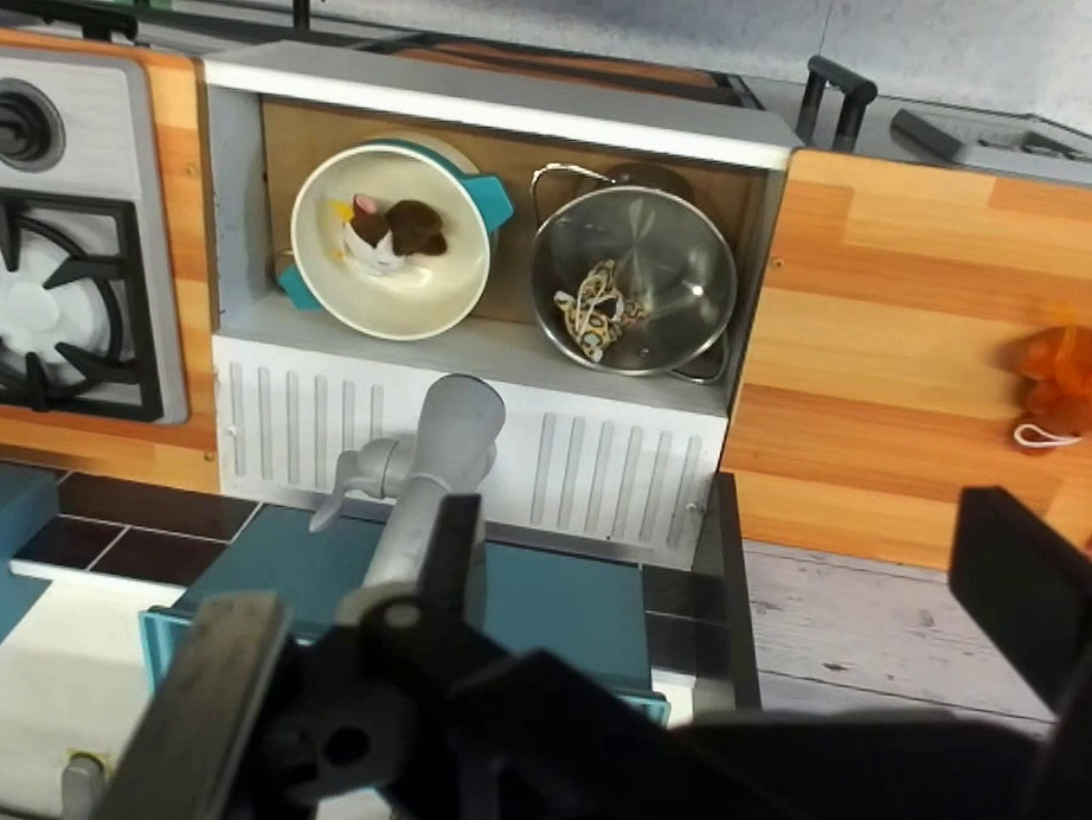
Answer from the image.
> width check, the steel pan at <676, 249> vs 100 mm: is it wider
Yes.
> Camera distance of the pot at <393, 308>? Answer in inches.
21.9 in.
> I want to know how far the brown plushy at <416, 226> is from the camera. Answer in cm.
53.4 cm.
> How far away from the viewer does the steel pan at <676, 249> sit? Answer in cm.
53.5 cm.
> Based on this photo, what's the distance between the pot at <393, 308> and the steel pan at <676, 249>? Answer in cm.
18.3 cm.
